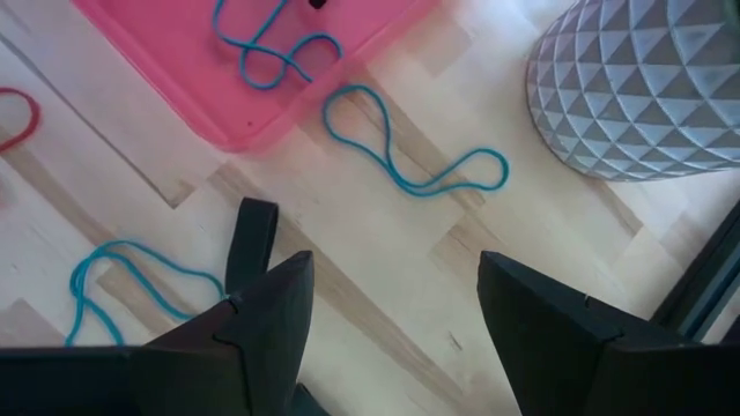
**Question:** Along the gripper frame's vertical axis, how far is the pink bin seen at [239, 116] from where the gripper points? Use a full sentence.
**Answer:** For the arm to point straight at the pink bin seen at [239, 116], its up/down shift in gripper coordinates is 27 millimeters up.

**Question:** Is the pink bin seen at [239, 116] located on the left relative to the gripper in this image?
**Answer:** yes

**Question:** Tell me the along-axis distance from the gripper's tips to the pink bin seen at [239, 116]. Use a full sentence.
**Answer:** Along the gripper's pointing direction, the pink bin seen at [239, 116] lies ahead of the fingertips by 140 millimeters.

